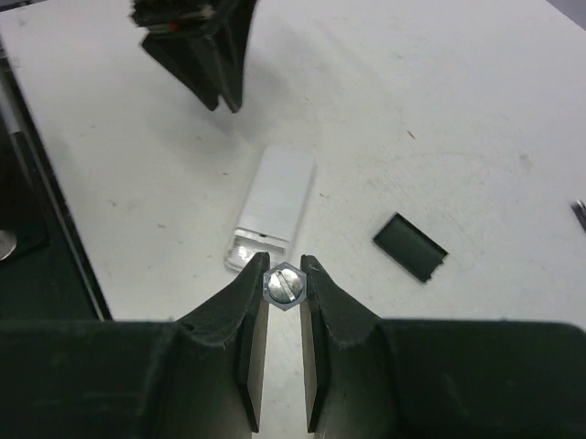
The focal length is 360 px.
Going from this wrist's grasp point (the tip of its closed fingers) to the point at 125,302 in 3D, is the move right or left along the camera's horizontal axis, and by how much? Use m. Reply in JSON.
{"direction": "left", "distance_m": 0.134}

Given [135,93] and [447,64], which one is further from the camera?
[447,64]

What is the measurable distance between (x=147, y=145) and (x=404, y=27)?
0.365 metres

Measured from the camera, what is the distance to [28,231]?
31.1 centimetres

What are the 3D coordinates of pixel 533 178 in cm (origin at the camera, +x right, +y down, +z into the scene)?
(26.0, -4.2, 38.3)

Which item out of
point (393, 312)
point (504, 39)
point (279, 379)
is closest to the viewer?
point (279, 379)

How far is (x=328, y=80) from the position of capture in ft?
1.392

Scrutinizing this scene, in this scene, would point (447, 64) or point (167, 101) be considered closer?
point (167, 101)

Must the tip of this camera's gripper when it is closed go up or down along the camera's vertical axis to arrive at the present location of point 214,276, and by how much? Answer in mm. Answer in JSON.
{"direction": "down", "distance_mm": 32}

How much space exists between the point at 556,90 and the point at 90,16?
1.937 ft

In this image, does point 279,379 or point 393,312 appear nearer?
point 279,379

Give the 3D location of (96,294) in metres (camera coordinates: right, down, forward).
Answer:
(-0.163, 0.064, 0.299)

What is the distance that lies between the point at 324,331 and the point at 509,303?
31.8 cm

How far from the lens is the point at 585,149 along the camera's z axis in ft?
1.334

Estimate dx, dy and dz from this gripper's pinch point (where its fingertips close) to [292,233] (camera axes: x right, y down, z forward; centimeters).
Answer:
(0.4, -0.5, 16.9)

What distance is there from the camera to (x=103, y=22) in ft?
1.451

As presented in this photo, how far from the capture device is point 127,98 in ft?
1.287

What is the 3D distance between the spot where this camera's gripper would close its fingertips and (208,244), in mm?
190

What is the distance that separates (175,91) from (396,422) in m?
0.427

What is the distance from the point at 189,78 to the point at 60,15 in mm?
271

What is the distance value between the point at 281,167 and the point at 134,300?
0.175 meters

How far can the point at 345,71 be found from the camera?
17.06 inches

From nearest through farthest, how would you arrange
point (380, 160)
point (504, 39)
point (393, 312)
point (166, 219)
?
point (393, 312), point (166, 219), point (380, 160), point (504, 39)

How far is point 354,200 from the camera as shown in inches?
14.00

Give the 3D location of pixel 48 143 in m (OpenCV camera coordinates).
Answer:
(-0.245, -0.076, 0.360)

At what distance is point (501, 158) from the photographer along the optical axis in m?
0.392

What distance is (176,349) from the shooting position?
0.037 meters
